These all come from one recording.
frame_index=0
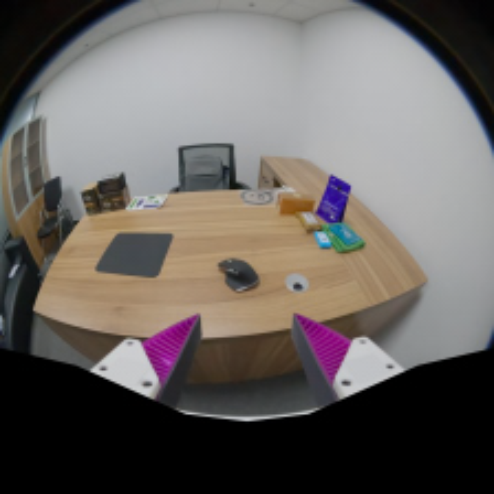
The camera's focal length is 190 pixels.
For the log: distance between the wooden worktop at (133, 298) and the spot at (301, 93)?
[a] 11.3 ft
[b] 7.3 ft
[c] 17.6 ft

[b]

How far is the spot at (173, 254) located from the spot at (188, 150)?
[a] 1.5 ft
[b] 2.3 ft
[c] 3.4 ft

[c]

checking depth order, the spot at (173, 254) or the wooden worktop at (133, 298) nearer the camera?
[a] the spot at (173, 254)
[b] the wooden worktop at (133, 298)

[b]

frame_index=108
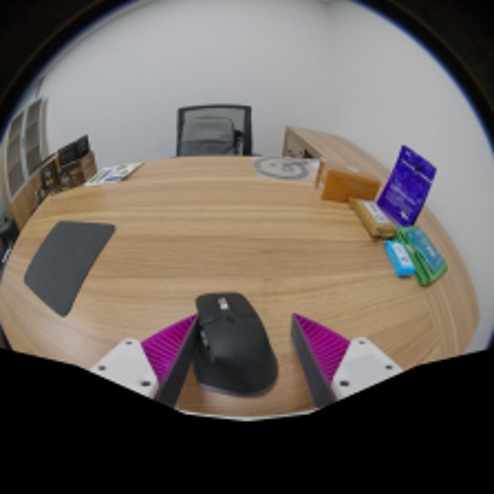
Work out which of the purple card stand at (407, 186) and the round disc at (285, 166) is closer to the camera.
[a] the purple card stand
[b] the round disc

[a]

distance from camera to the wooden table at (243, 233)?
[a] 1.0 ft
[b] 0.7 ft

[a]

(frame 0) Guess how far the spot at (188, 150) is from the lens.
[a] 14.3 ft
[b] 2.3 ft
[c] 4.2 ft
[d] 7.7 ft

[c]

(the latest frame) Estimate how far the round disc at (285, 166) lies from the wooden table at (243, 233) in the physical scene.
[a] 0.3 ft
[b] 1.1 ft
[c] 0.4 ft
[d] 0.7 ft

[b]

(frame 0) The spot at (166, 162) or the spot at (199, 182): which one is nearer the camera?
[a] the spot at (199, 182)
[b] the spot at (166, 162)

[a]

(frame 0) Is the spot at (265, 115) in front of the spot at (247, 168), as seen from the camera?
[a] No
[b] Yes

[b]

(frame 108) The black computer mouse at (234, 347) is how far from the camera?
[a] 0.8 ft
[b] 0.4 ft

[b]

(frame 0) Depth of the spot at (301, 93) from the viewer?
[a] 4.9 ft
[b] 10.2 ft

[a]

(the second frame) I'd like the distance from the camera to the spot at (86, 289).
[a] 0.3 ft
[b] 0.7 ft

[b]

